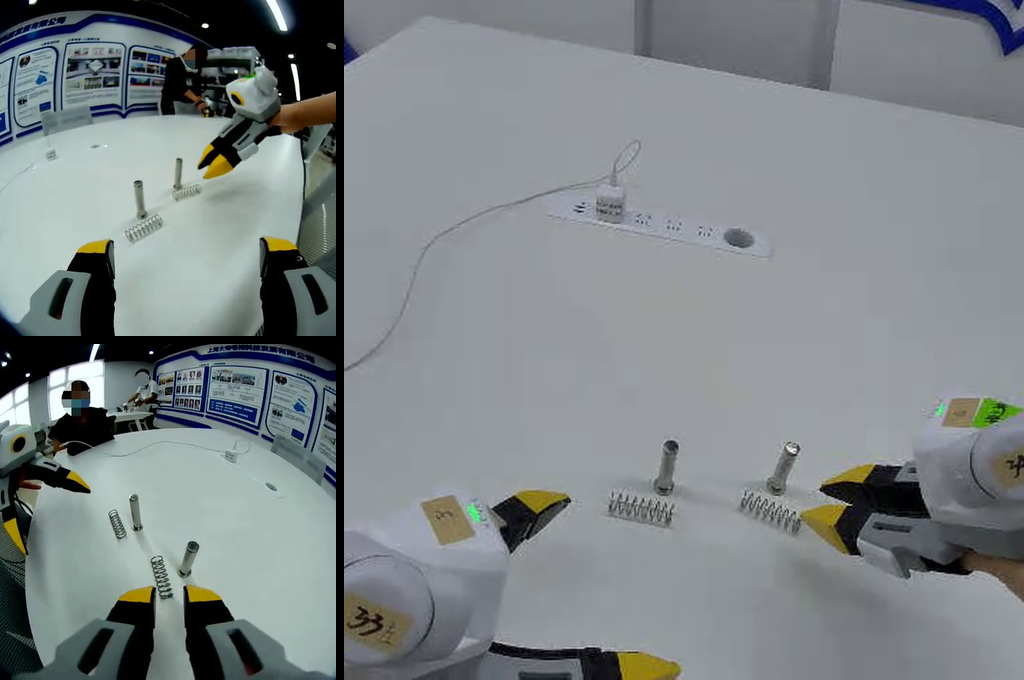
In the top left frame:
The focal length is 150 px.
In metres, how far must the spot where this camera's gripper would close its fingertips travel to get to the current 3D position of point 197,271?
0.057

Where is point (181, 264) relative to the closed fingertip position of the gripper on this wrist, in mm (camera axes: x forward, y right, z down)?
(29, -3, 47)

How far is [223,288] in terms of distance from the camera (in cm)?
10.9

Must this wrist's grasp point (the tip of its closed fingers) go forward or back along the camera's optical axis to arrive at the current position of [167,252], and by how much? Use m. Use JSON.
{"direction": "forward", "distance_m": 0.044}

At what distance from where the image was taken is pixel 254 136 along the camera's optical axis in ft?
0.624

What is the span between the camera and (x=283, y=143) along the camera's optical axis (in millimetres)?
738

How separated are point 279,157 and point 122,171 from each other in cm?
58.2

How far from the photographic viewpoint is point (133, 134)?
0.640 metres

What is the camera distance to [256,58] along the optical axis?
1.558 metres

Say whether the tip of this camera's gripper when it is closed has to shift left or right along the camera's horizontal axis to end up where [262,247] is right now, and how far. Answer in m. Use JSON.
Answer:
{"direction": "right", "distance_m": 0.053}

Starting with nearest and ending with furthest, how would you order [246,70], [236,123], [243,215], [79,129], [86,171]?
[243,215], [236,123], [86,171], [79,129], [246,70]

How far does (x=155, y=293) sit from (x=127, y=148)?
431 millimetres

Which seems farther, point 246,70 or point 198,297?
point 246,70

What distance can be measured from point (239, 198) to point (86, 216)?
0.885 ft

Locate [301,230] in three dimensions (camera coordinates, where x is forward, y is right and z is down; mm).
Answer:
(186, 265, 127)

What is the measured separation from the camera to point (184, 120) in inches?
43.75

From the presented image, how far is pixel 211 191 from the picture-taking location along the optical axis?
27.2 centimetres

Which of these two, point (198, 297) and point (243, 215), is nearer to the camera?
point (198, 297)

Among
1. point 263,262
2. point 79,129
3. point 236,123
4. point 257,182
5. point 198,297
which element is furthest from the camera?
point 79,129

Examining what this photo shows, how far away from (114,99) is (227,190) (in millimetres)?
2253

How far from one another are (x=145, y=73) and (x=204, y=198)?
2.508 m

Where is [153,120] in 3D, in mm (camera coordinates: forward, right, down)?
(1042, -109, -349)

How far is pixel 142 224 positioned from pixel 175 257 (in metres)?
0.061

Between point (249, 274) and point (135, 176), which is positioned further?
point (135, 176)

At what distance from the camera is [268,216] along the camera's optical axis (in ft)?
0.659

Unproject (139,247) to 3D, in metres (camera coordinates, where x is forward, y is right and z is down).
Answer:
(0.162, -0.037, 0.097)

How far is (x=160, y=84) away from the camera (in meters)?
2.377
